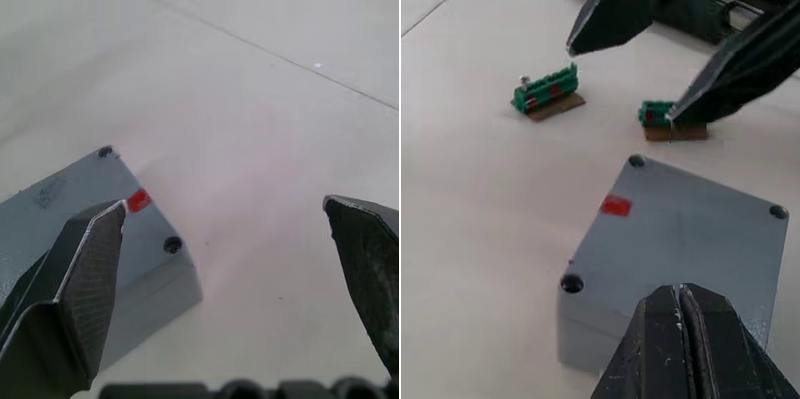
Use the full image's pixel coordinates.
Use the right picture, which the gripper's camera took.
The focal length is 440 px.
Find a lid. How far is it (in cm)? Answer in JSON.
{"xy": [693, 237], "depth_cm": 15.5}
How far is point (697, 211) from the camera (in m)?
0.16
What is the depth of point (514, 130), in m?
0.24
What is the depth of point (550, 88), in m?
0.25
